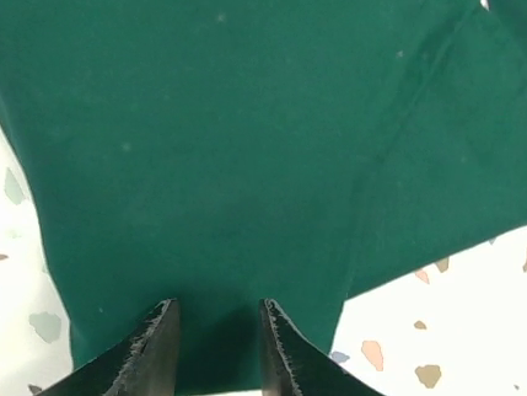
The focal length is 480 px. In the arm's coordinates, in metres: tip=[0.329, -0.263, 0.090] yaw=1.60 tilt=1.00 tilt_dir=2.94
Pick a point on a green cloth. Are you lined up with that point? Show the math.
Green cloth: pixel (291, 116)
Going straight down, the gripper lands at: (186, 302)
Gap right in the image ≈ 0.044 m
Gap up in the image ≈ 0.079 m
Image right, in the arm's axes = (cos(yaw), sin(yaw)) = (cos(1.60), sin(1.60)) = (-0.029, 1.000)
Image up, in the arm's axes = (-sin(yaw), cos(yaw)) = (-1.000, -0.029)
Move = gap right × image right + gap up × image up = 0.044 × (-0.029, 1.000) + 0.079 × (-1.000, -0.029) = (-0.080, 0.042) m
New position = tip + move = (0.329, -0.263) + (-0.080, 0.042) = (0.249, -0.221) m
Distance to move = √((-0.080)² + 0.042²) = 0.090 m
Lined up (within 0.02 m)? 0.090 ≥ 0.02, so no
